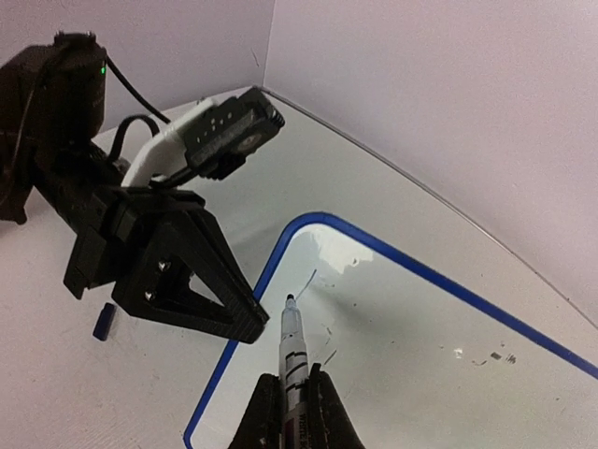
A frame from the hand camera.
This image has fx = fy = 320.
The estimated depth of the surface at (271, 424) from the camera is 6.5 cm.
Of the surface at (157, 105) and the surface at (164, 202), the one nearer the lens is the surface at (164, 202).
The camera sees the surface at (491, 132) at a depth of 44.6 cm.
